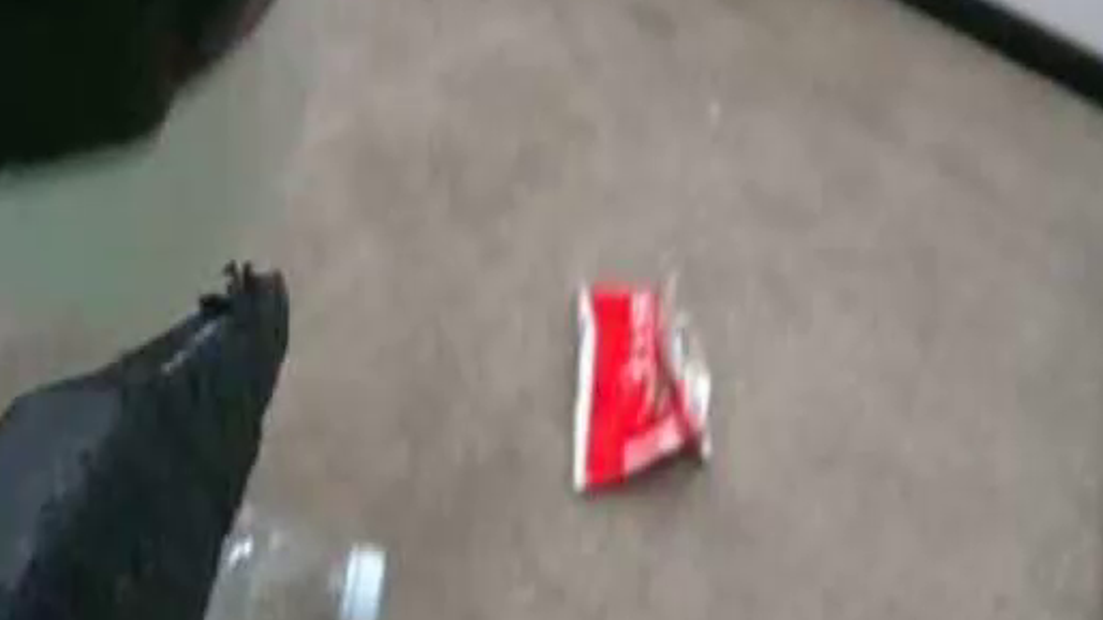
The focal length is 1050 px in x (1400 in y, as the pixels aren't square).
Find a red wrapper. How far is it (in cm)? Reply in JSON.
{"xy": [644, 378], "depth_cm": 71.1}
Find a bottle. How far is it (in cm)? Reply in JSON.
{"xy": [280, 571], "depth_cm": 54.4}
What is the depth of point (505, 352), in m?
0.733
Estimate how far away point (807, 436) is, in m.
0.760
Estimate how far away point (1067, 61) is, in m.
1.366
